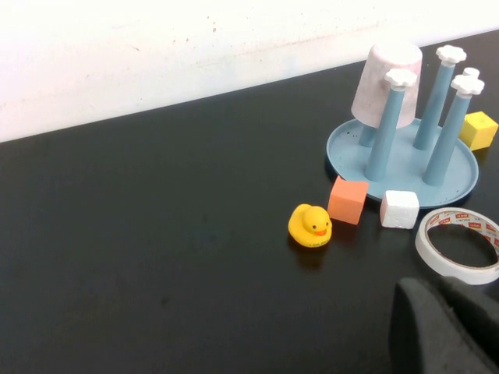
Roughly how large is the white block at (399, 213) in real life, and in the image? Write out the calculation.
Real span ~ 4.0 cm
Opposite edges: (398, 228), (401, 191)
Apparent span = sqrt((401 - 398)**2 + (228 - 191)**2) = 37 px
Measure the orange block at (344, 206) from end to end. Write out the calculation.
Real span ~ 4.5 cm
Opposite edges: (341, 221), (351, 182)
Apparent span = sqrt((351 - 341)**2 + (221 - 182)**2) = 40 px
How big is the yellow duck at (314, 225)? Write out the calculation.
Real span ~ 4.5 cm
Opposite edges: (288, 225), (331, 225)
Apparent span = 331 - 288 = 43 px
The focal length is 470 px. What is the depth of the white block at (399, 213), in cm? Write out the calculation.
Depth = focal length * real span / apparent span = 470 * 4.0 / 37 = 50.8 cm
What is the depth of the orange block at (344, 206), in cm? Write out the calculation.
Depth = focal length * real span / apparent span = 470 * 4.5 / 40 = 52.9 cm
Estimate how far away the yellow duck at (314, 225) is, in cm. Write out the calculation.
Depth = focal length * real span / apparent span = 470 * 4.5 / 43 = 49.2 cm
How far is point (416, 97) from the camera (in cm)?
55.3
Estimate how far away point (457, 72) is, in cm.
82.6
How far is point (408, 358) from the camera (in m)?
0.10
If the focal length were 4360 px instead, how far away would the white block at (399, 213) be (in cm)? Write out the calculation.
Depth = focal length * real span / apparent span = 4360 * 4.0 / 37 = 471.4 cm
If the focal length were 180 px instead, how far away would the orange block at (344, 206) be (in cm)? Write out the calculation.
Depth = focal length * real span / apparent span = 180 * 4.5 / 40 = 20.2 cm
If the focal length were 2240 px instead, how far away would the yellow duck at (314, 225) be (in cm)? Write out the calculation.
Depth = focal length * real span / apparent span = 2240 * 4.5 / 43 = 234.4 cm
